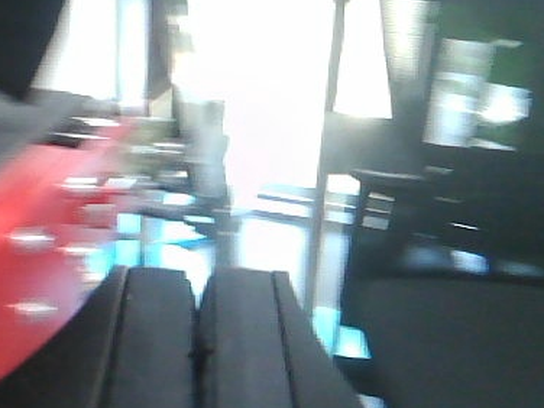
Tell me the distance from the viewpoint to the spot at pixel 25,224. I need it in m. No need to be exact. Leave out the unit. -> 0.43
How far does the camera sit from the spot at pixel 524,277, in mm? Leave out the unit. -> 1091
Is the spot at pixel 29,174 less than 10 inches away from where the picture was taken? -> No
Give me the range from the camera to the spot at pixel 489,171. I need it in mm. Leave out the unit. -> 1026
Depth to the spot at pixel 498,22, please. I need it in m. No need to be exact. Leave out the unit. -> 1.04
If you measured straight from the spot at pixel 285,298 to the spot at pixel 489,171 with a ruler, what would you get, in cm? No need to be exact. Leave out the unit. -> 97
